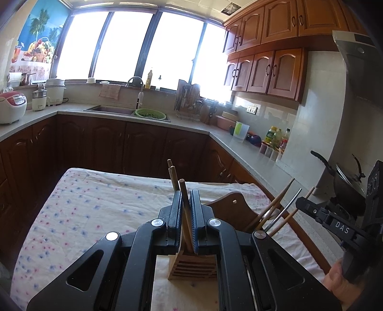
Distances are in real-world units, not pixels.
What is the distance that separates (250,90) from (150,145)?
1.025 metres

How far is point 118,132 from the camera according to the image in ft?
3.691

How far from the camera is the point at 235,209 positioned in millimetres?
211

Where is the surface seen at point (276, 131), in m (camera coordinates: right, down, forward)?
(0.790, -0.217, 1.078)

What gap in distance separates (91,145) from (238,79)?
1.582 metres

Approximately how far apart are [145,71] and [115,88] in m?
0.440

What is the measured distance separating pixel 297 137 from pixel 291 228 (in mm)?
589

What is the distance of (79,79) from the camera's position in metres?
1.365

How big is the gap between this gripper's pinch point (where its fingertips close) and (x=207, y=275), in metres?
0.193

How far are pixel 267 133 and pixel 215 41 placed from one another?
1438 millimetres

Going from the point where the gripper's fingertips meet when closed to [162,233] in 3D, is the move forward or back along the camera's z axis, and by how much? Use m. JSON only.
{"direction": "back", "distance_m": 0.056}

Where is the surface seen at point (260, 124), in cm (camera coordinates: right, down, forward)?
(79.3, -33.6, 135.8)

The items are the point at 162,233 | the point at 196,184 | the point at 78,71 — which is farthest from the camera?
the point at 78,71

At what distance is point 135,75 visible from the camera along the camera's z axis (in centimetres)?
155.6

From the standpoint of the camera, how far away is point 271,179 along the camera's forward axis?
61.6 cm

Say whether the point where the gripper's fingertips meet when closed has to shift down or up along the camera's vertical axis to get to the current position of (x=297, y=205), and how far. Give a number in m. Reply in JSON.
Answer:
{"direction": "down", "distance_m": 0.034}

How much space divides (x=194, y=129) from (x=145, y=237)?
122.4 centimetres

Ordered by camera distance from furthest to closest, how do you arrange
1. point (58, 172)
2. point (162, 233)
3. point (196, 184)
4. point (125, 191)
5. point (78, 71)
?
point (78, 71) > point (58, 172) > point (196, 184) > point (125, 191) > point (162, 233)

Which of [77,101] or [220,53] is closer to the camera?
[77,101]

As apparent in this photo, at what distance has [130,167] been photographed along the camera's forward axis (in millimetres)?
1282

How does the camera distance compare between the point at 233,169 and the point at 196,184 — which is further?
the point at 233,169

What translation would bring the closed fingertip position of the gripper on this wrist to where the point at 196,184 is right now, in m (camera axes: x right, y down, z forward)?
(0.047, 0.066, 0.404)

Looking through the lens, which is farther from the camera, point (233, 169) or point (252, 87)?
point (252, 87)

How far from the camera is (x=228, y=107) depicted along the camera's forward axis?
6.029 feet

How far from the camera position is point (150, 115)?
132.6 cm

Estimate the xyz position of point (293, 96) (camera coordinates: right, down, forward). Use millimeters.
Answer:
(697, -382, 697)

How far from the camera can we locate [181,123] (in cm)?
132.5
